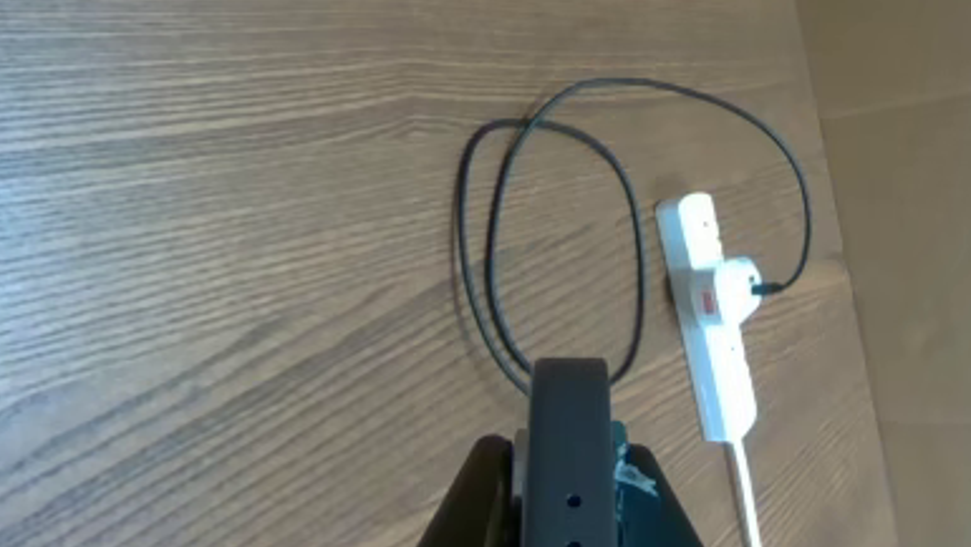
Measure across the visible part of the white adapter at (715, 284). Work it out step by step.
Actual span ≈ 20.5 cm
Edge pixels: (696, 195), (747, 429)
Span in the image = sqrt((747 - 696)^2 + (429 - 195)^2) = 239 px
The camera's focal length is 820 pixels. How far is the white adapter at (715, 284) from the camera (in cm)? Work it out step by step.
Depth = focal length * actual span / span in the image = 820 * 20.5 / 239 = 70.3 cm
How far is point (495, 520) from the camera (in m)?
0.073
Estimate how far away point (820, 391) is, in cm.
89.4
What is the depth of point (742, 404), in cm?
69.5
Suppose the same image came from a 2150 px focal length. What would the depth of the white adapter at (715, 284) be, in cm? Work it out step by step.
Depth = focal length * actual span / span in the image = 2150 * 20.5 / 239 = 184.4 cm
